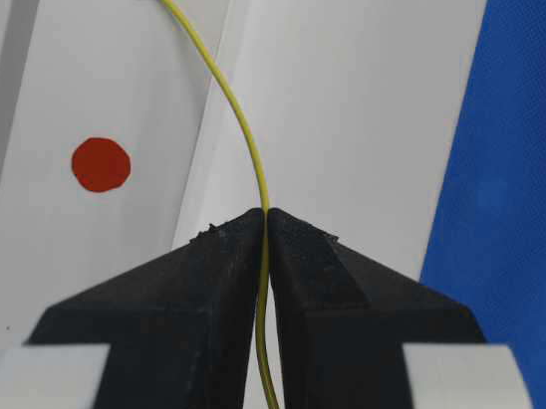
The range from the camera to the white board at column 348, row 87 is twenty-two centimetres.
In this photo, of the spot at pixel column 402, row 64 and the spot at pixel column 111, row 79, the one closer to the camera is the spot at pixel column 111, row 79.
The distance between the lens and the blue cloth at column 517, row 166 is twenty-three centimetres.
